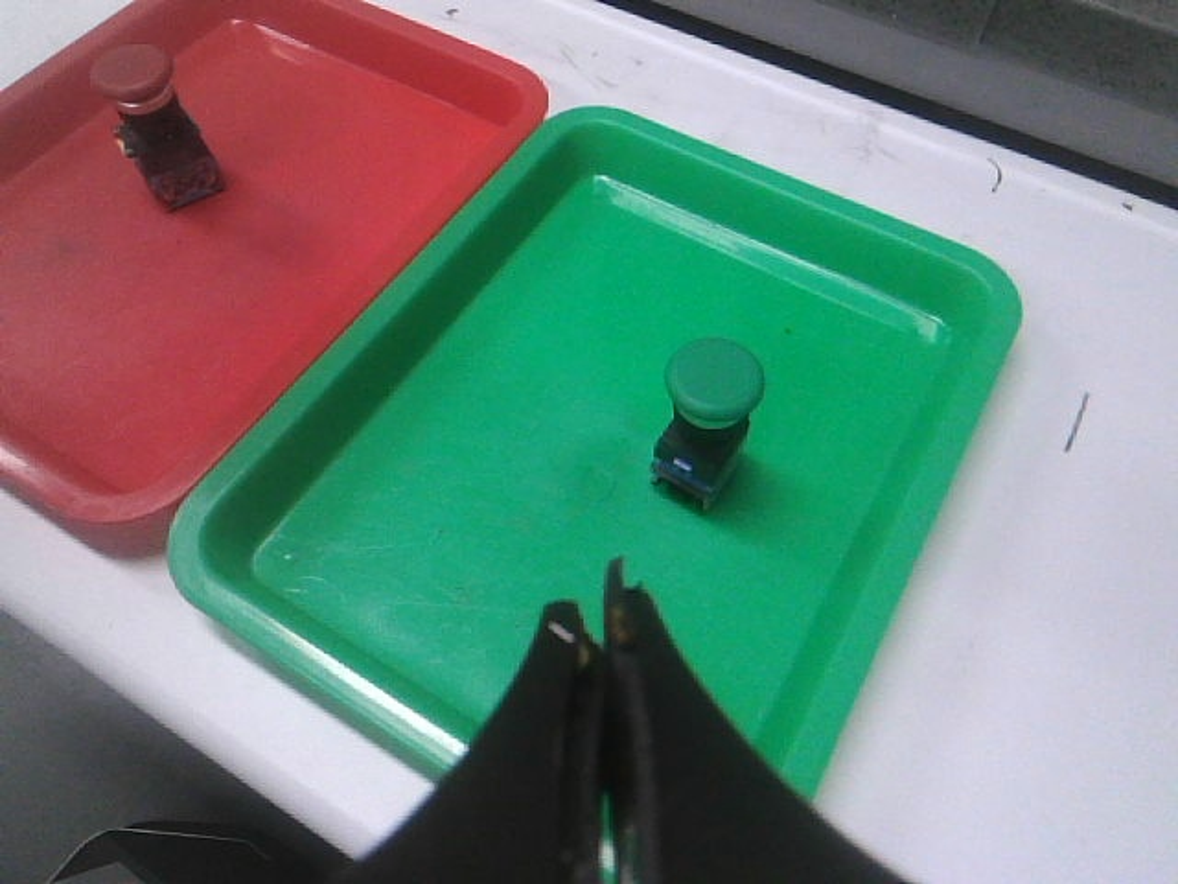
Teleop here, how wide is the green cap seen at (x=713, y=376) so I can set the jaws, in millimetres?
36 millimetres

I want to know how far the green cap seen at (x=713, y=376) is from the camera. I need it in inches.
13.5 inches

